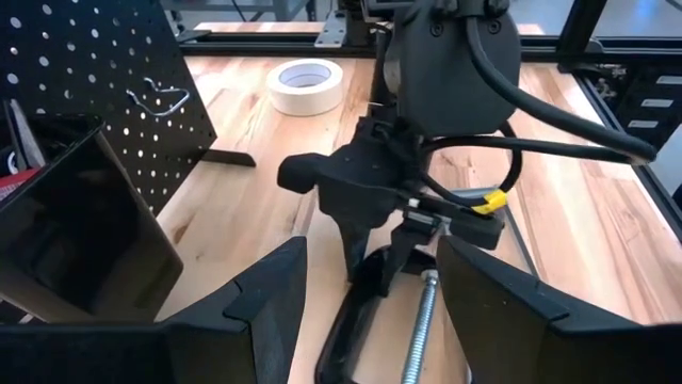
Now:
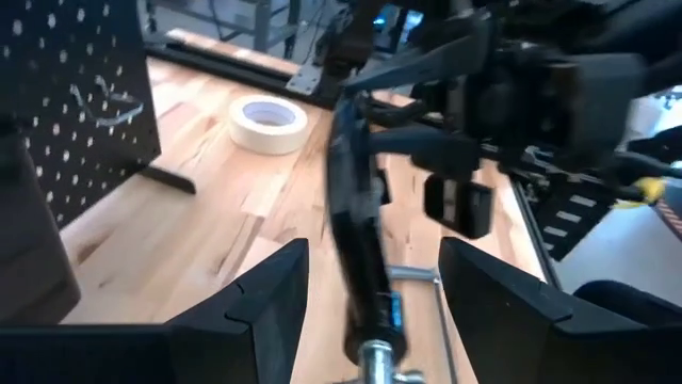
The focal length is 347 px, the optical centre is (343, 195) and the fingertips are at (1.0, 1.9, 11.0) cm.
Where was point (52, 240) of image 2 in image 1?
[153, 226]
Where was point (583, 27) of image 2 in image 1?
out of view
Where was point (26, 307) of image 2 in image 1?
[150, 284]
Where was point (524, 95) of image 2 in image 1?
out of view
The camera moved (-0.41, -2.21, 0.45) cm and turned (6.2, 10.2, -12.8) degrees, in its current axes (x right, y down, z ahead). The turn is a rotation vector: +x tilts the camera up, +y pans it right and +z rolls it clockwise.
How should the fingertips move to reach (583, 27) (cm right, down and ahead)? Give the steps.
Same point in image 1: out of view, so can't triangulate
Depth by eye ≈ 22.0 cm
Right of the camera ≈ 15.5 cm
Down from the camera ≈ -10.8 cm
From the fingertips = (right, down, depth) - fingertips = (15.5, -10.8, 22.0) - (1.0, 1.9, 11.0) = (14.5, -12.7, 11.0) cm
If I closed now, would that point be between the fingertips? no
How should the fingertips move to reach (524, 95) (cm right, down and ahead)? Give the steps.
Same point in image 1: out of view, so can't triangulate
Depth by eye ≈ 20.2 cm
Right of the camera ≈ 10.7 cm
Down from the camera ≈ -5.9 cm
From the fingertips = (right, down, depth) - fingertips = (10.7, -5.9, 20.2) - (1.0, 1.9, 11.0) = (9.7, -7.8, 9.2) cm
If I closed now, would that point be between the fingertips? no
